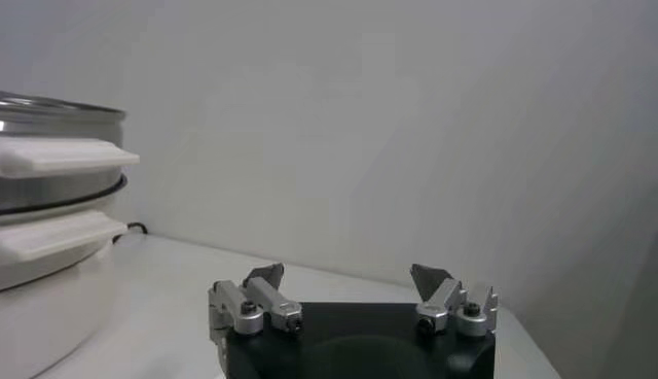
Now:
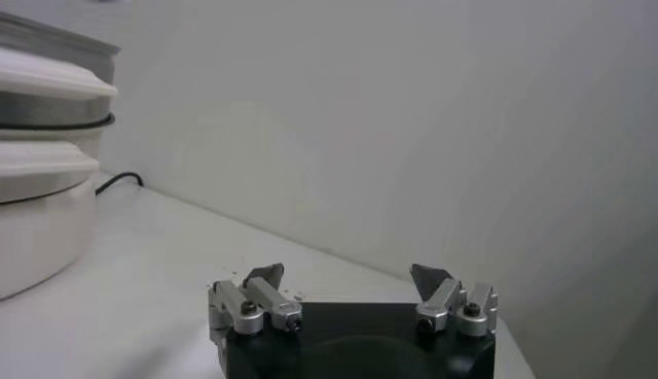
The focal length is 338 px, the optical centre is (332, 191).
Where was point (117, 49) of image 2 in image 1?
[124, 115]
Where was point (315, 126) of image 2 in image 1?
[309, 154]
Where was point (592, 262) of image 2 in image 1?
[582, 244]
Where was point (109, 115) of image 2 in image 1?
[121, 177]
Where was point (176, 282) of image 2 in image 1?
[203, 325]
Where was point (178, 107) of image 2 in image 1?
[174, 153]
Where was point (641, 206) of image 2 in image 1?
[616, 188]
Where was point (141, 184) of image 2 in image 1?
[146, 232]
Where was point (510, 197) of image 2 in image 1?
[499, 195]
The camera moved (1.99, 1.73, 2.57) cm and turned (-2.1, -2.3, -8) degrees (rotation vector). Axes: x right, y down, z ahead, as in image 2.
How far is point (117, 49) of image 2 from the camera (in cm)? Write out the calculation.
In image 1: (124, 115)
Lens distortion: small
With the camera's turn undone = (124, 115) rotated by (2.1, 2.3, 8) degrees = (153, 77)
Shift in x = 153 - 117 = 36 px
Pixels from centre = 153 - 332 = -179 px
Depth = (focal length * move right - pixels from centre * move ahead) / shift = (338 * 1.99 - (-179) * 2.57) / 36 = (672.62 - (-460.03)) / 36 = 1132.65 / 36 = 31.5 cm
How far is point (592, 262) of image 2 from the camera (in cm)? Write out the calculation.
In image 1: (582, 244)
Lens distortion: small
With the camera's turn undone = (582, 244) rotated by (2.1, 2.3, 8) degrees = (592, 269)
Shift in y = 269 - 262 = 7 px, too small to triangulate
Depth by eye: about 46.7 cm
